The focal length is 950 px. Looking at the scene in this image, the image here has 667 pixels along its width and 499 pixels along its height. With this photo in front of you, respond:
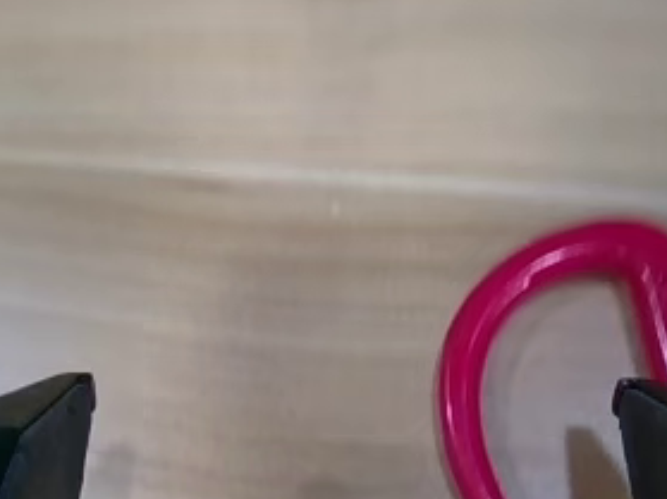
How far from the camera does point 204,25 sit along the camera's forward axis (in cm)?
18.7

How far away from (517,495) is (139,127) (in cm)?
9.6

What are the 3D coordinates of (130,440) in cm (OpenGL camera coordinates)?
(-3.4, -3.2, -15.4)

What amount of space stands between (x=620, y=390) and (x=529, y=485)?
0.073 feet

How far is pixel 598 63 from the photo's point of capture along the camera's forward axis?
0.559 ft

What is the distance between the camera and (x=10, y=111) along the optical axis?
18.6cm

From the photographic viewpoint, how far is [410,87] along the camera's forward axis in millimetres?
174

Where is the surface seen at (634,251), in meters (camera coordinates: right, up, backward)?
(0.046, -0.001, -0.149)

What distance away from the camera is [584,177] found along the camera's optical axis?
16.1 centimetres

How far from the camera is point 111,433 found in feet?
0.508

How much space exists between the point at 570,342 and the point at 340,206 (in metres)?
0.046

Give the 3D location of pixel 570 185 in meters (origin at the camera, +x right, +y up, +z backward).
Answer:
(0.039, 0.010, -0.161)

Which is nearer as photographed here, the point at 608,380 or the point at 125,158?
the point at 608,380

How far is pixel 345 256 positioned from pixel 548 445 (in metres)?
0.046

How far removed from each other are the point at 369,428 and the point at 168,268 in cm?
4.6

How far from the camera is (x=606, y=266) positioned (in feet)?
0.495

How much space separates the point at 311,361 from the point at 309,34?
0.213 ft

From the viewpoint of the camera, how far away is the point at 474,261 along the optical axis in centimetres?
15.8

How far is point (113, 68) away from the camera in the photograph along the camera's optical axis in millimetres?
187
